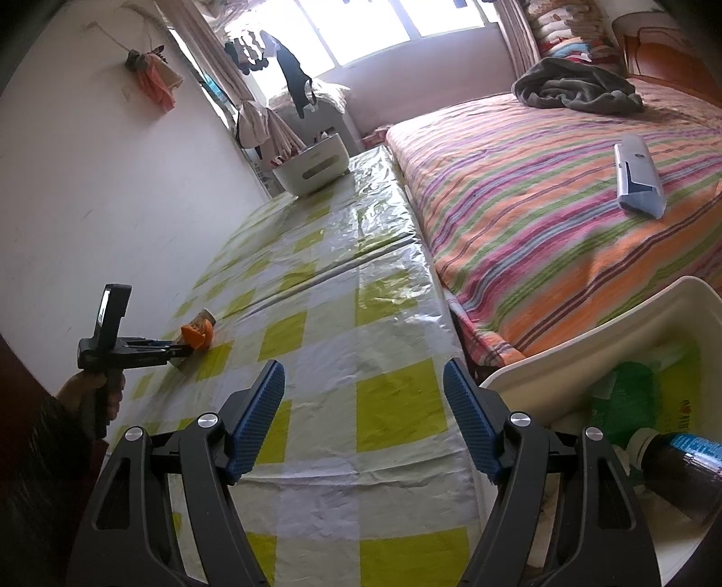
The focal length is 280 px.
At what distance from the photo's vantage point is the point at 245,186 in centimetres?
135.8

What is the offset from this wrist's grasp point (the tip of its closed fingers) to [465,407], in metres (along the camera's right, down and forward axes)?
(0.035, 0.002, -0.043)

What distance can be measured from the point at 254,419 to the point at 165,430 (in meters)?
0.288

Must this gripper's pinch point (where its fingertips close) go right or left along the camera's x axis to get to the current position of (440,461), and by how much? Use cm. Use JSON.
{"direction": "right", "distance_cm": 4.0}

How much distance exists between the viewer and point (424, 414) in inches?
5.91

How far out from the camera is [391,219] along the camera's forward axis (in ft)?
1.222

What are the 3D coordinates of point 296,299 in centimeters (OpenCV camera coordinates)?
(-7.8, 0.3, 32.3)

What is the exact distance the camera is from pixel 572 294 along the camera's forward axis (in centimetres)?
15.9

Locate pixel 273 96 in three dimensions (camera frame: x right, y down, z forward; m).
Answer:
(-0.676, -1.516, 1.634)

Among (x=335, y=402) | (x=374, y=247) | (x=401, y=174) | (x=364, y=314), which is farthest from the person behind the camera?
(x=401, y=174)

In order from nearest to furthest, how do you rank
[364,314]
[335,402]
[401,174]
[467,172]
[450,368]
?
1. [450,368]
2. [335,402]
3. [364,314]
4. [467,172]
5. [401,174]

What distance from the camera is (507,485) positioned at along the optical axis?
0.162 ft

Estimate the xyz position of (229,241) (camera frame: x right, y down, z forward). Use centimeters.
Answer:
(-41.6, -17.0, 79.0)

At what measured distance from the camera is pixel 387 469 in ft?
0.436

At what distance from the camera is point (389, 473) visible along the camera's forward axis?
130mm

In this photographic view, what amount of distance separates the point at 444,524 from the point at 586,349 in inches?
4.76

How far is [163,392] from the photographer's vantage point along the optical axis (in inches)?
12.22

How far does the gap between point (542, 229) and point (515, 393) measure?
0.154 meters

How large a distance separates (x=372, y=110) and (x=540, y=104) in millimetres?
1977

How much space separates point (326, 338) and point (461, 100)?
2.698 meters

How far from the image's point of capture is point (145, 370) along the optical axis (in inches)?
15.78

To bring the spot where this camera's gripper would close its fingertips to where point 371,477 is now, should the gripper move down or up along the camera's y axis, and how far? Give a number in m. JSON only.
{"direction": "down", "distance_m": 0.065}

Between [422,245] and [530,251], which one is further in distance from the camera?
[422,245]

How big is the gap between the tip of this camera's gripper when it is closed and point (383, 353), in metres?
0.074

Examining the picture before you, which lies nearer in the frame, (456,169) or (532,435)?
(532,435)

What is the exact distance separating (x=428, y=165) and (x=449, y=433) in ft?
1.677
